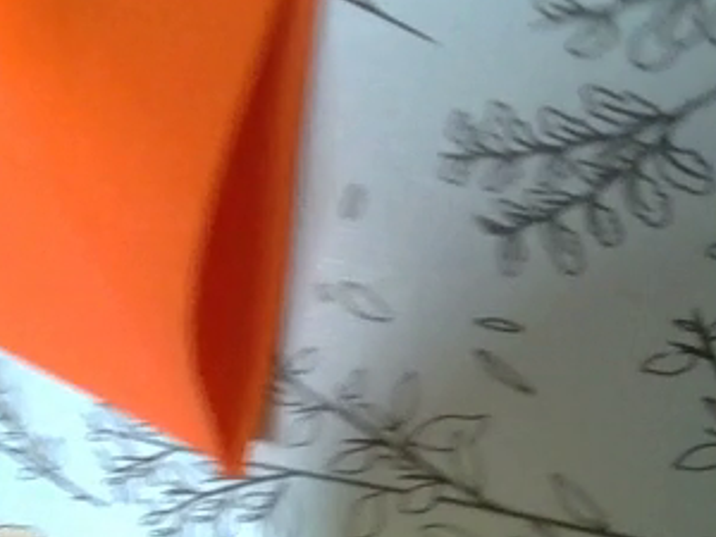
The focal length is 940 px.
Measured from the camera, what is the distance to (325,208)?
87mm

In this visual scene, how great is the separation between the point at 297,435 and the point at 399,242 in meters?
0.026

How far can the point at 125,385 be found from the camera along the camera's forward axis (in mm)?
106

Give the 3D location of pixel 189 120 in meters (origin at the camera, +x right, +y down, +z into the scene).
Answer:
(-0.016, -0.014, 0.089)

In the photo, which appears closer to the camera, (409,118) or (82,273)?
(409,118)

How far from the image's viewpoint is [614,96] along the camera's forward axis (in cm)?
7.3

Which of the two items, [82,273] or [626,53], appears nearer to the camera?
[626,53]

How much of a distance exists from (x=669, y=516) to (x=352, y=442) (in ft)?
0.097

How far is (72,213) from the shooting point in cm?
10.0

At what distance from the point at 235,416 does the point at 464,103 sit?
4.2cm

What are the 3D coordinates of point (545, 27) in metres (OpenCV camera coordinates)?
(0.014, -0.018, 0.074)

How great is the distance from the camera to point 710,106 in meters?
0.071

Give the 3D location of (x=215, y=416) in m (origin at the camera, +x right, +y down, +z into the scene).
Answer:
(-0.015, 0.016, 0.100)

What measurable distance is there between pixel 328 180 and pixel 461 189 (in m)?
0.013

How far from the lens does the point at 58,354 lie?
4.33 inches

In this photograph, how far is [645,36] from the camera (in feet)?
0.233

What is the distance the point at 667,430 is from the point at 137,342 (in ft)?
0.178

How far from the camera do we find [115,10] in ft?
0.291

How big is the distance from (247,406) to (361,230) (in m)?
0.025

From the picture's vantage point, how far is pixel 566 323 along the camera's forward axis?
3.18 inches
